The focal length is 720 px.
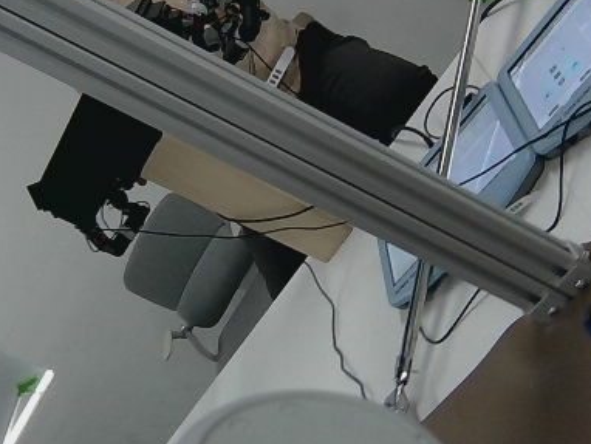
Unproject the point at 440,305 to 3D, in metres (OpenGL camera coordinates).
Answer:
(0.193, -0.111, -0.988)

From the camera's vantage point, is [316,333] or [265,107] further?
[316,333]

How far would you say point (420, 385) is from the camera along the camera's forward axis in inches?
37.42

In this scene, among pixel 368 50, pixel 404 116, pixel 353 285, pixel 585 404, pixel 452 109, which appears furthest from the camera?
pixel 368 50

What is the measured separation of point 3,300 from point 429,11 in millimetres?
2058

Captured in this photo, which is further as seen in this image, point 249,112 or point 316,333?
point 316,333

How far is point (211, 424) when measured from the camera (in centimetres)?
21.2

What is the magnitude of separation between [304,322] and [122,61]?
0.930 metres

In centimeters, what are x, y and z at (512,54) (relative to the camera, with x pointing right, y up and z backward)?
(30.6, 23.7, -102.1)

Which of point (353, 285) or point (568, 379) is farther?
point (353, 285)

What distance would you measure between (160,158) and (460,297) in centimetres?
57.5

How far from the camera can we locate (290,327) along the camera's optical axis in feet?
4.595

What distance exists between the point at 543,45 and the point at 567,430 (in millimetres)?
570

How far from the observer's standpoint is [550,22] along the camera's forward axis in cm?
97.5

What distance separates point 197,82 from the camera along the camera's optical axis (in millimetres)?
498

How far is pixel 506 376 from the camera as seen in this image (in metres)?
0.656

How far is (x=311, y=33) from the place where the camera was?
1.636m

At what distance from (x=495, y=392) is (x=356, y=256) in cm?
62.4

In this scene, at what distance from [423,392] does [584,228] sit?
291 mm

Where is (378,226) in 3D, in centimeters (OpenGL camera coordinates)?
(6.5, -0.3, -56.9)

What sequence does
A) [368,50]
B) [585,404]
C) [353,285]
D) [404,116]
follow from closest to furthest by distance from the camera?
1. [585,404]
2. [353,285]
3. [404,116]
4. [368,50]

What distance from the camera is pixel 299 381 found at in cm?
126.7

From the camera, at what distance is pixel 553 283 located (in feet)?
1.992
